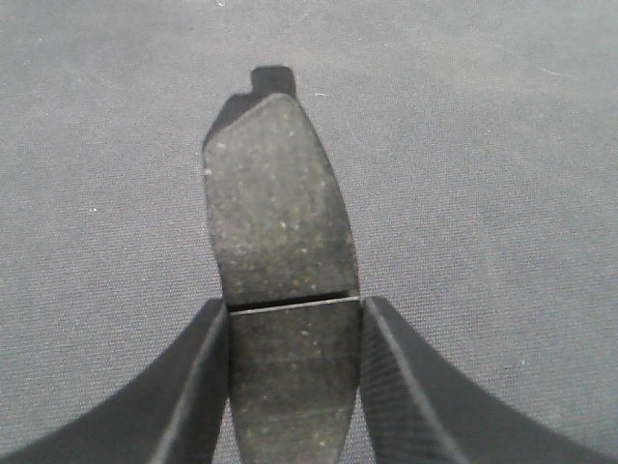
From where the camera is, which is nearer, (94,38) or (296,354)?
(296,354)

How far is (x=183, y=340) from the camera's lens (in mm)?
93

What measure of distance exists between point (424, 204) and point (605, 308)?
0.13m

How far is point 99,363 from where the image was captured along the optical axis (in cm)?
27.4

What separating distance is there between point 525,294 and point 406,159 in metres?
0.13

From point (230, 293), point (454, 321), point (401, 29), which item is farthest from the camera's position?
point (401, 29)

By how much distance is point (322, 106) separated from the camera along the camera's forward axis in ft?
1.36

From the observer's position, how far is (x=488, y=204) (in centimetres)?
35.9

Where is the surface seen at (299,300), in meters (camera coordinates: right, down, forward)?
(0.001, 0.022, 0.117)

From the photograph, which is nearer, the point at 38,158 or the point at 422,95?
the point at 38,158

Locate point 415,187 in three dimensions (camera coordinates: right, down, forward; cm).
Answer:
(9.3, -1.9, 36.5)

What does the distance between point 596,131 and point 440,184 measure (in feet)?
0.51

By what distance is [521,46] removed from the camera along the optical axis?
0.48m

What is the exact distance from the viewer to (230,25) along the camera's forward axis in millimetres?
490

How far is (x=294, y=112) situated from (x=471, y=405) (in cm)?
7.3

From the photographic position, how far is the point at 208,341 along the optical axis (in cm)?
9.3

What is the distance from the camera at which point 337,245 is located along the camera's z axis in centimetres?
11.6

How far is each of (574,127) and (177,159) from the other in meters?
0.34

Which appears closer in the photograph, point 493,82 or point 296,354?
point 296,354

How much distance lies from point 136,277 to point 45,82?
22.9cm

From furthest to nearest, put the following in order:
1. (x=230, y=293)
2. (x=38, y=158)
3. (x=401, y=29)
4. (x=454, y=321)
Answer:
(x=401, y=29), (x=38, y=158), (x=454, y=321), (x=230, y=293)

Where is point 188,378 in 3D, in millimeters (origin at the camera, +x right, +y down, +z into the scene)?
(-18, 28, 80)

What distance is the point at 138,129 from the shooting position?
0.40m
